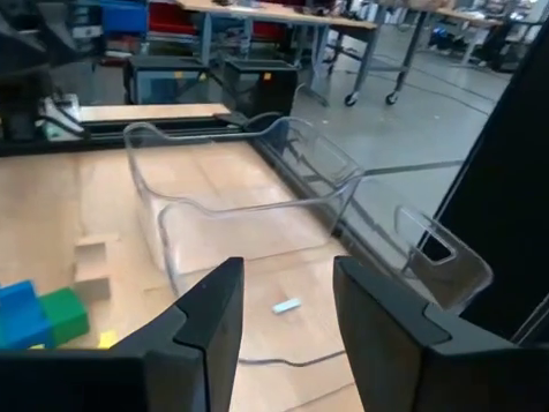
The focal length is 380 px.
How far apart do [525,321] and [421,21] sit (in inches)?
127.40

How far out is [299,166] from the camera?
58.7cm

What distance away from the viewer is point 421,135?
311.3 centimetres

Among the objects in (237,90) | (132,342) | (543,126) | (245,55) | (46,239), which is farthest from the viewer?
(245,55)

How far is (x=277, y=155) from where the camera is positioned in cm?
62.6

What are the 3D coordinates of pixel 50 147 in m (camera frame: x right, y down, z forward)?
(-0.336, -0.088, 0.538)

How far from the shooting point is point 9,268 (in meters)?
0.360

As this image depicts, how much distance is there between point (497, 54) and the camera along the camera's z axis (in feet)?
16.128

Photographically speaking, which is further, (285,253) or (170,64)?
(170,64)

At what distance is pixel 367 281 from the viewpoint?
8.9 centimetres

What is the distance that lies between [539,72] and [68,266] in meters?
1.328

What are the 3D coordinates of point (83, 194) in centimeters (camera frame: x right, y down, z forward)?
(-25.2, -1.5, 47.9)

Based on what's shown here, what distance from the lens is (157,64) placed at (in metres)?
2.061

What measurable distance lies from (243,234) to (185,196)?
10.8cm

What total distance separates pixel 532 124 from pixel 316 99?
2404 millimetres

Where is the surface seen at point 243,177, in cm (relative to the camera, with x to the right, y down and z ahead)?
(-4.9, -4.5, 58.9)

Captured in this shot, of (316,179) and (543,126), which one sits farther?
(543,126)

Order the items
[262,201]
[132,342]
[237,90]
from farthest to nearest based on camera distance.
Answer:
[237,90], [262,201], [132,342]

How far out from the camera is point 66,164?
0.527 metres

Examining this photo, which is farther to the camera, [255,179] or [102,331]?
[255,179]

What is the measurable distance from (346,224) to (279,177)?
160 mm

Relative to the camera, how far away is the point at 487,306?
51.45 inches

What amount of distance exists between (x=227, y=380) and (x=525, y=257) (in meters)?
1.347
